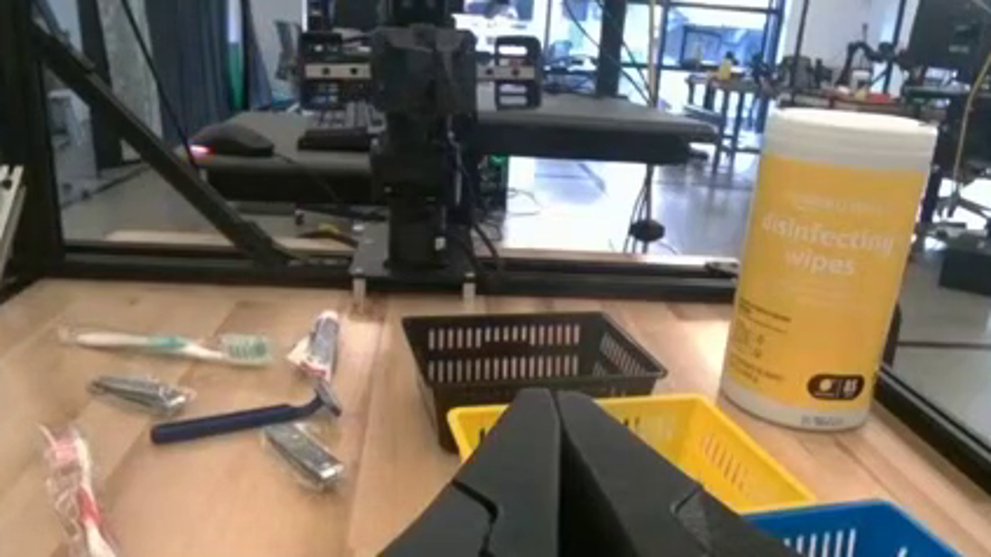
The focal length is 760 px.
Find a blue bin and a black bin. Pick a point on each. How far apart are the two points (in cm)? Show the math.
Blue bin: at (858, 539), depth: about 34.5 cm
Black bin: at (488, 356), depth: about 54.5 cm
Offset across the image: about 18.2 cm
Depth offset = 54.5 - 34.5 = 20.0 cm
Distance = sqrt(offset across the image^2 + depth offset^2) = sqrt(18.2^2 + 20.0^2) = 27.0 cm
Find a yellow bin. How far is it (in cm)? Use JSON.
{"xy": [675, 422], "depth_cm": 44.6}
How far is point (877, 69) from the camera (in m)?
4.522
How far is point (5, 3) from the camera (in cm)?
64.2
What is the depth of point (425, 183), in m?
0.724
